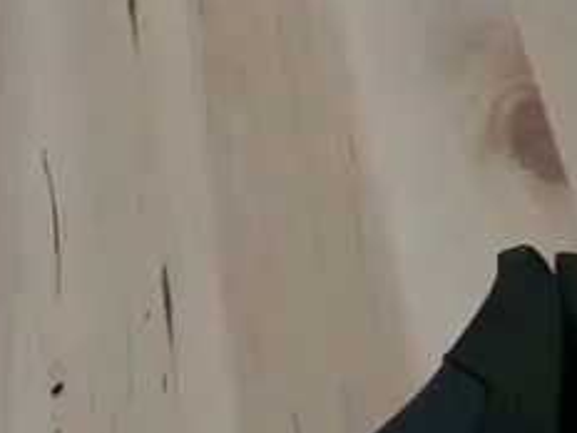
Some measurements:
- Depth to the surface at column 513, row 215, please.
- 185 mm
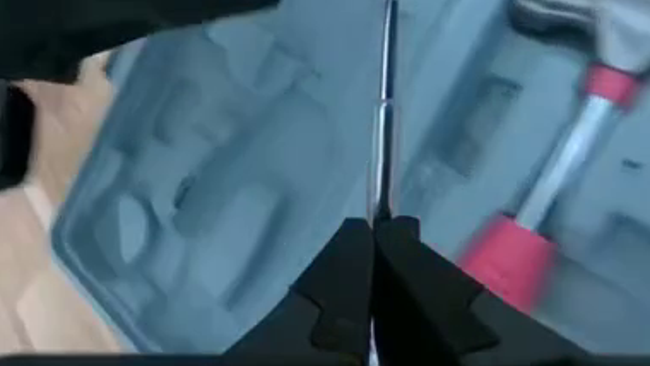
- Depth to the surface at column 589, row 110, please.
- 154 mm
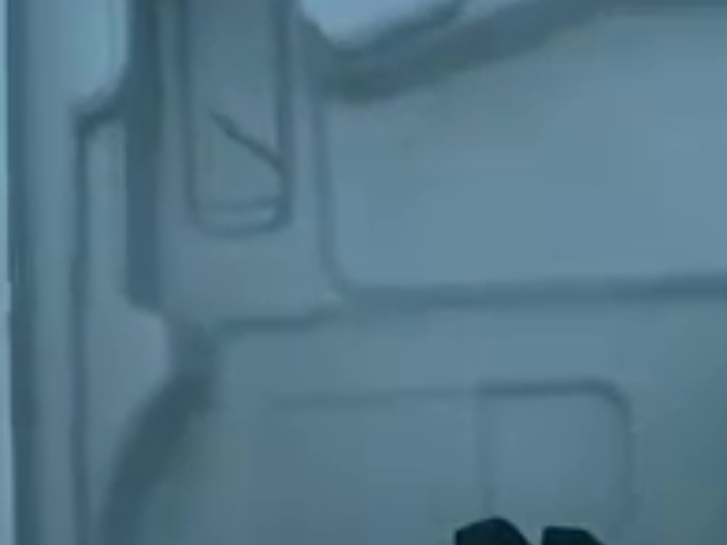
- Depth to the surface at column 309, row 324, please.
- 119 mm
